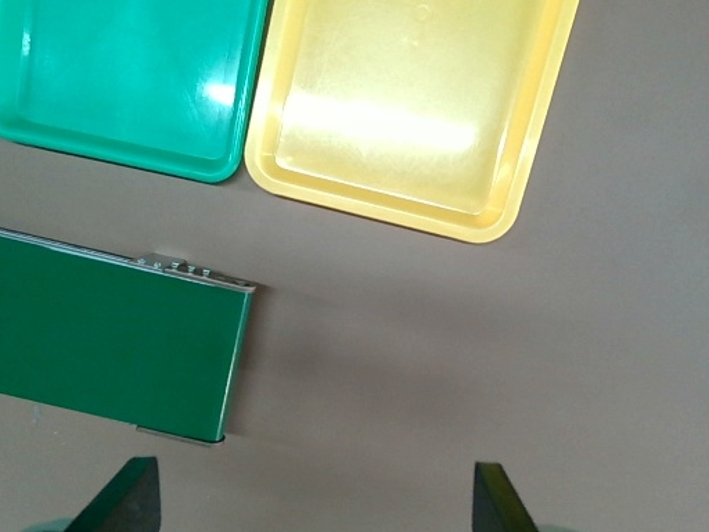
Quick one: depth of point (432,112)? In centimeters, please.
52.2cm
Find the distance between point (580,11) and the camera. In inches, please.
20.0in
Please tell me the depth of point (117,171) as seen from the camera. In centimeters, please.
53.8cm
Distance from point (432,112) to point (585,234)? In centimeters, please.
19.5cm
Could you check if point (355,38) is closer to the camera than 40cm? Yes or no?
no
